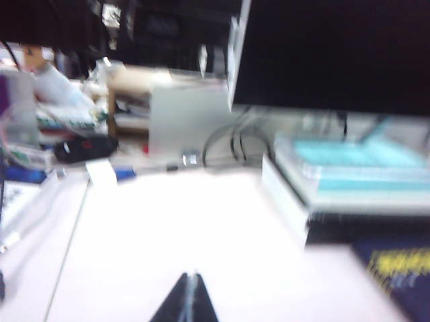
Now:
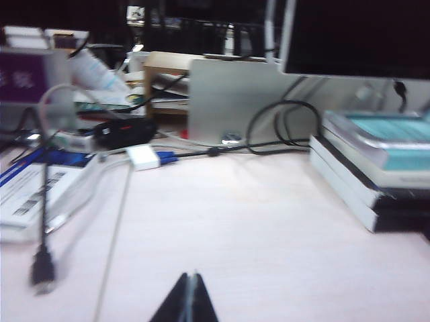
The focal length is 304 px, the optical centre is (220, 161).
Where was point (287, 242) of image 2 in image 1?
[228, 257]
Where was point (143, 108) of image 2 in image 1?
[106, 126]
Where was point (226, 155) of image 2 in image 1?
[184, 170]
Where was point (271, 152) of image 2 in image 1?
[226, 168]
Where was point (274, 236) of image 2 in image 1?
[217, 252]
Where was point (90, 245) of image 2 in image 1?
[41, 262]
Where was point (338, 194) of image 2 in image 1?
[282, 211]
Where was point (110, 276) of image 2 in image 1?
[57, 291]
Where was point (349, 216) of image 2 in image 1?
[287, 232]
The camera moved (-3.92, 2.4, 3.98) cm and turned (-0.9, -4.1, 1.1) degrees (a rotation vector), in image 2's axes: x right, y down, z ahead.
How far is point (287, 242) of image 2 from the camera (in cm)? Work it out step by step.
Match in image 1: (228, 257)
Lens distortion: small
With the camera's turn undone = (228, 257) rotated by (0.9, 4.1, -1.1) degrees = (252, 252)
Shift in x = 252 - 287 = -35 px
Pixels from centre = 252 - 220 = 32 px
Depth = (focal length * move right - pixels from centre * move ahead) / shift = (304 * (-3.92) - 32 * 3.98) / (-35) = (-1191.68 - 127.36) / (-35) = -1319.04 / (-35) = 37.7 cm
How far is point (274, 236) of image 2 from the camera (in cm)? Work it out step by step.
Match in image 1: (217, 252)
Lens distortion: small
With the camera's turn undone = (217, 252) rotated by (0.9, 4.1, -1.1) degrees = (240, 247)
Shift in x = 240 - 274 = -34 px
Pixels from centre = 240 - 220 = 20 px
Depth = (focal length * move right - pixels from centre * move ahead) / shift = (304 * (-3.92) - 20 * 3.98) / (-34) = (-1191.68 - 79.6) / (-34) = -1271.28 / (-34) = 37.4 cm
